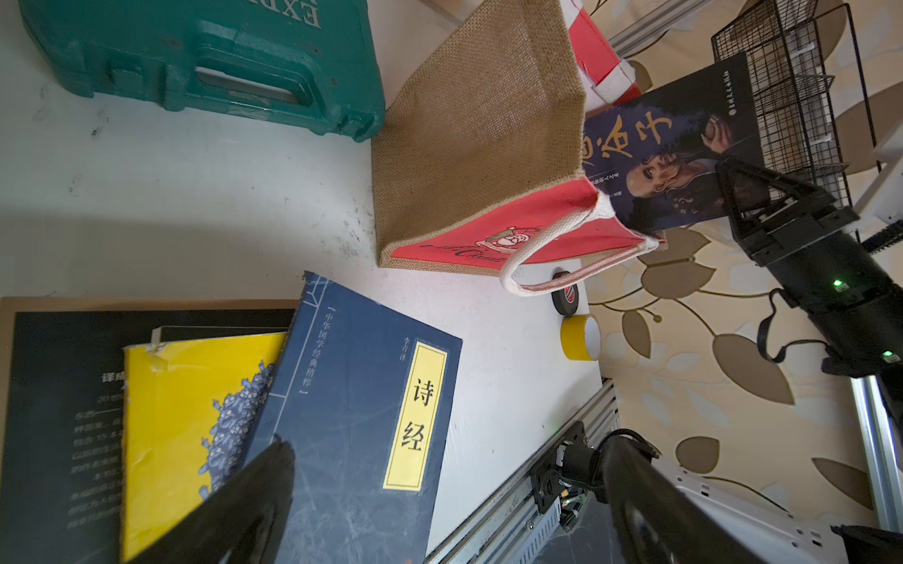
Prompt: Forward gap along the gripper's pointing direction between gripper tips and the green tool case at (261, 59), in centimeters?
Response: 25.7 centimeters

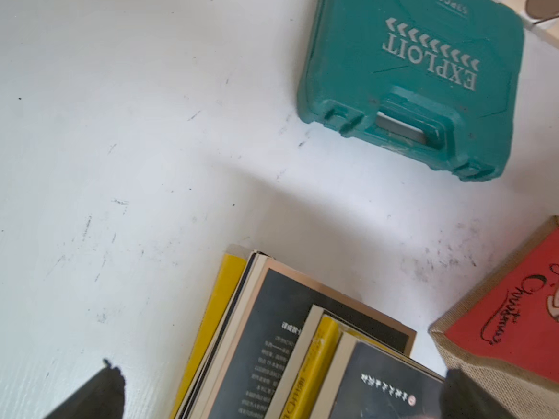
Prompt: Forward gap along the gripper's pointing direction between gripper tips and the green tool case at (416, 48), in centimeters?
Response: 29.9 centimeters

